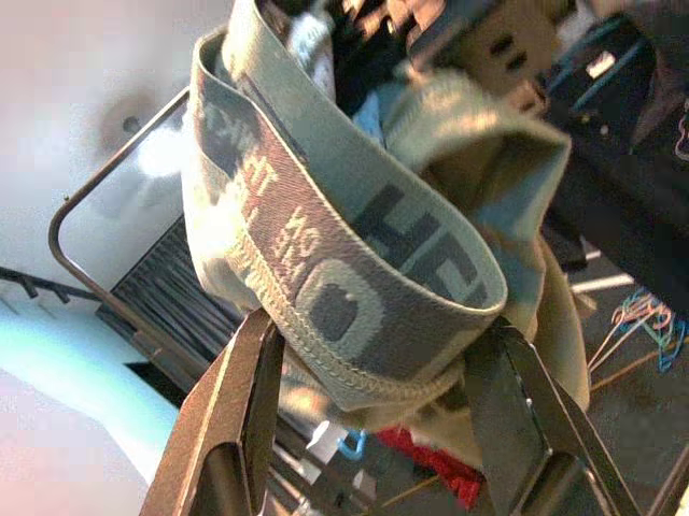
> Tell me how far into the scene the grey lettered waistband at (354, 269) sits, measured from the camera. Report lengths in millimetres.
75 mm.
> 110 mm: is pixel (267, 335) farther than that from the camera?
No.
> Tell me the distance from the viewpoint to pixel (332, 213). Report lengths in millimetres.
76 mm.
